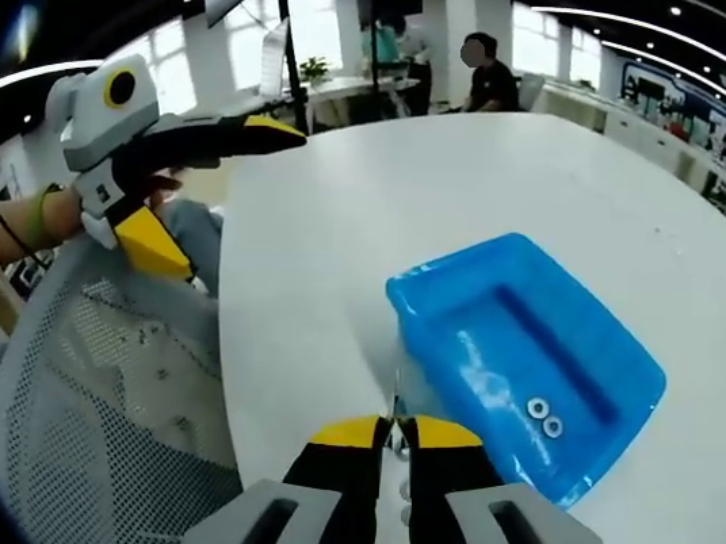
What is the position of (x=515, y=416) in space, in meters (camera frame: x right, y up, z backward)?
(0.095, -0.093, -0.148)

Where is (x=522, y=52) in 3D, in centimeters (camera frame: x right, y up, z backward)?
(243.8, 364.5, -308.9)

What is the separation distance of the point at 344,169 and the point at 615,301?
1.416 feet

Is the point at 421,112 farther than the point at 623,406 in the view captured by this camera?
Yes

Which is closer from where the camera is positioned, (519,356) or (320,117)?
(519,356)

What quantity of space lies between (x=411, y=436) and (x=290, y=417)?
0.383 ft

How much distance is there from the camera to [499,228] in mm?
298

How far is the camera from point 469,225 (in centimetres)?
30.7

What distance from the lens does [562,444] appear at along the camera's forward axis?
124 millimetres

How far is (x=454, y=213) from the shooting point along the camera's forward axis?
1.076ft

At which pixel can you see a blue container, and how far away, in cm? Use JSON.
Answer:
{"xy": [527, 344], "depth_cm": 18.4}

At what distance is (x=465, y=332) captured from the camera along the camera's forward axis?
202 mm

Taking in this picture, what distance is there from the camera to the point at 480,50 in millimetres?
1319

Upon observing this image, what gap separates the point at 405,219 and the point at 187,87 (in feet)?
13.823

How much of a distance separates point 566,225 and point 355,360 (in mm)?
300

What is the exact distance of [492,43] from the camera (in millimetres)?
1271

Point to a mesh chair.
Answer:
[94, 376]

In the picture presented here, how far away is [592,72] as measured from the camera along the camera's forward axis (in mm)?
3234
